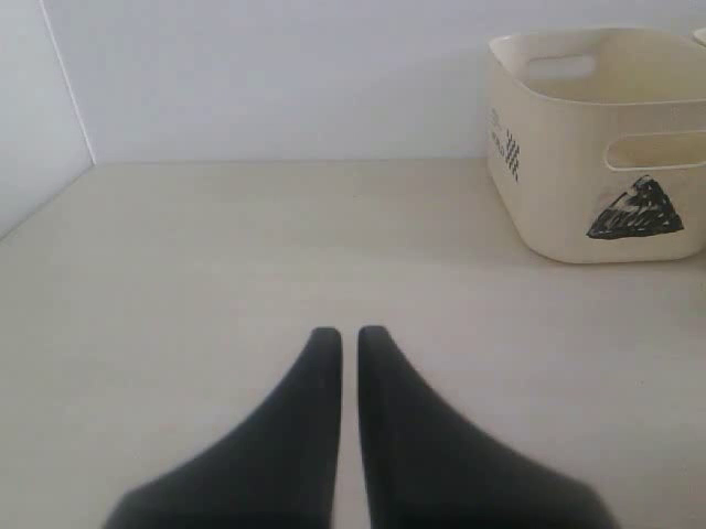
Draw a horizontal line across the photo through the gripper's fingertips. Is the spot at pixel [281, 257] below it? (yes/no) No.
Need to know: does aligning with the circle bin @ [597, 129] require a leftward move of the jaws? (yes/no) No.
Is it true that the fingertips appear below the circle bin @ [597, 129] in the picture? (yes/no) Yes.
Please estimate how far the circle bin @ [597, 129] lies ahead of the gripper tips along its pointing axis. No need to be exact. The along-axis distance from the fingertips to the circle bin @ [597, 129] works out to 28 centimetres.
